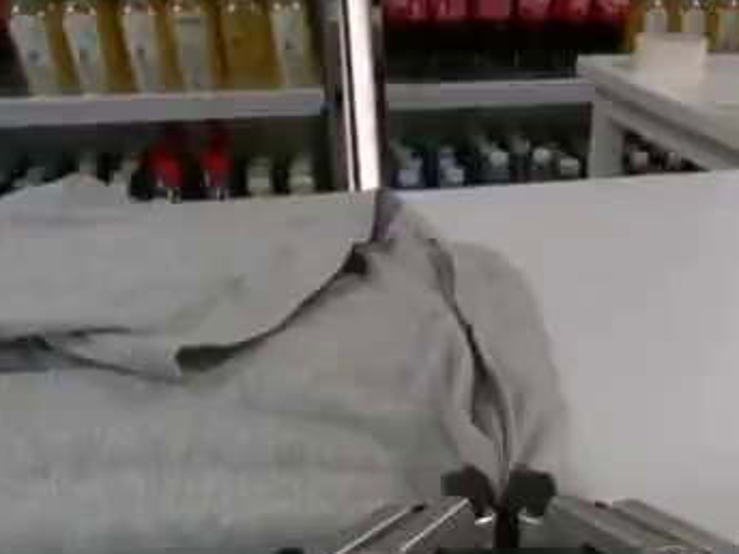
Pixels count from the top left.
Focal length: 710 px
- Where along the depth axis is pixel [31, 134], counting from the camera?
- It's roughly 1.23 metres from the lens.
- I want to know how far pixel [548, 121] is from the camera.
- Estimated at 1.28 metres.
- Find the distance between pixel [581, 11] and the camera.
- The depth is 1.19 metres.
